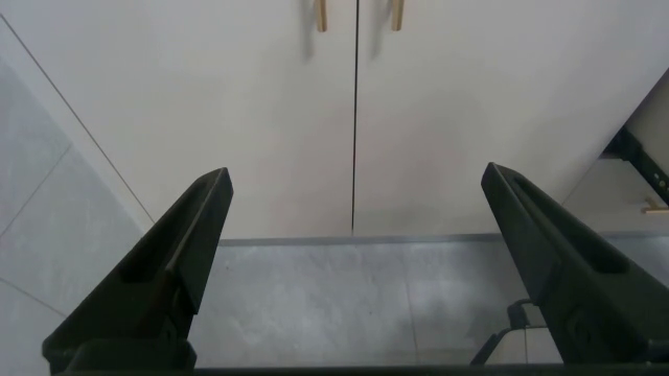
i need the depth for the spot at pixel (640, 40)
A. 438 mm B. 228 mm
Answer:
A
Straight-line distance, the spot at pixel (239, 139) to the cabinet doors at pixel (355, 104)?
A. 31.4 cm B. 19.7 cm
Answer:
B
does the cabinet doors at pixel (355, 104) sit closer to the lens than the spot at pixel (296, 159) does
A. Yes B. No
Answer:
A
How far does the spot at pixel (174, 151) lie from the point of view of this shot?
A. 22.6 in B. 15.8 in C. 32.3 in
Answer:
A
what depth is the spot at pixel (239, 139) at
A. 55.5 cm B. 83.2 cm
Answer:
A
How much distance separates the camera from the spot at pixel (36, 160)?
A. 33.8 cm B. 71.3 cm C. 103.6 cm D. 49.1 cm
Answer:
D
